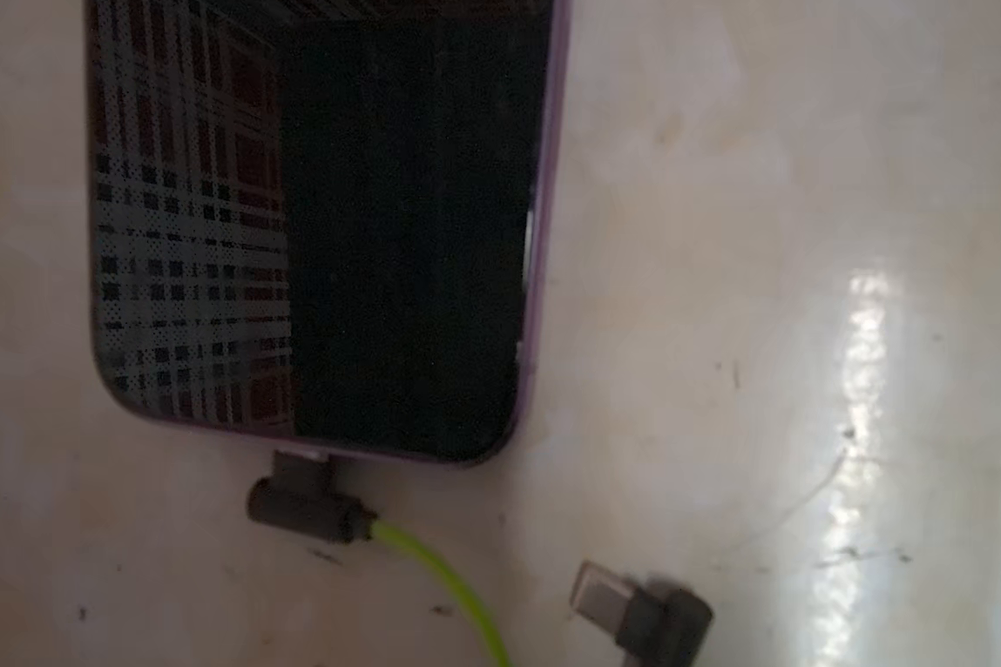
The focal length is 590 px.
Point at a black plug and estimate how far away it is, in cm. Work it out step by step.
Pixel: (295, 502)
Edge pixels: (258, 480), (373, 513)
Size in pixels = sqrt((373 - 258)**2 + (513 - 480)**2) = 120 px
Real size ~ 2.0 cm
Distance = focal length * real size / size in pixels = 590 * 2.0 / 120 = 9.8 cm
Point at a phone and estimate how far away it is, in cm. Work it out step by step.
Pixel: (295, 313)
Edge pixels: (91, 184), (549, 184)
Size in pixels = 549 - 91 = 458 px
Real size ~ 7.2 cm
Distance = focal length * real size / size in pixels = 590 * 7.2 / 458 = 9.3 cm
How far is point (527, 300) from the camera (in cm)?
8.5
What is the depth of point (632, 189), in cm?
8.7
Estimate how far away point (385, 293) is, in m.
0.09
